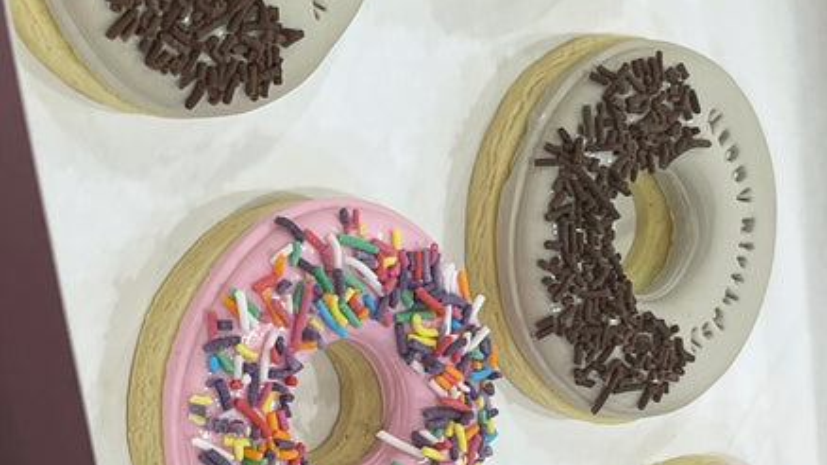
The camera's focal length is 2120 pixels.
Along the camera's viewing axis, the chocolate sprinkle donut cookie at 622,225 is 44.0 cm out.
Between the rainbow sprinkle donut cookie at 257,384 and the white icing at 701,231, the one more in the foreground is the rainbow sprinkle donut cookie.
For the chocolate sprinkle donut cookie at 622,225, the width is 7.4 cm.
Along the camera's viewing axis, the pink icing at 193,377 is 36.1 cm out.
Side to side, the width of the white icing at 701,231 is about 7.6 cm.
